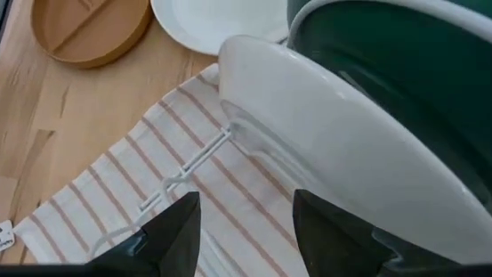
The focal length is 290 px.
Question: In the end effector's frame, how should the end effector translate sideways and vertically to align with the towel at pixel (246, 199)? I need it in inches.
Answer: The gripper should go 1 in right and 4 in down.

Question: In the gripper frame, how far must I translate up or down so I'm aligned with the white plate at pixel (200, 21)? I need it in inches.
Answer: That's 4 in up, gripper frame.

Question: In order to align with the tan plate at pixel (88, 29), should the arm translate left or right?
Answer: The answer is left.

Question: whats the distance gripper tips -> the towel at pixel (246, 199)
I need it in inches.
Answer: That's about 9 in.

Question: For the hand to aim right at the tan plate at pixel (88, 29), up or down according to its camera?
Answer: The answer is up.

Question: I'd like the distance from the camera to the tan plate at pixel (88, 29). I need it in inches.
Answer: That's 16 in.

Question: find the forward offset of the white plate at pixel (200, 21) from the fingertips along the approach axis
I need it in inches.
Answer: Roughly 13 in ahead of the tips.

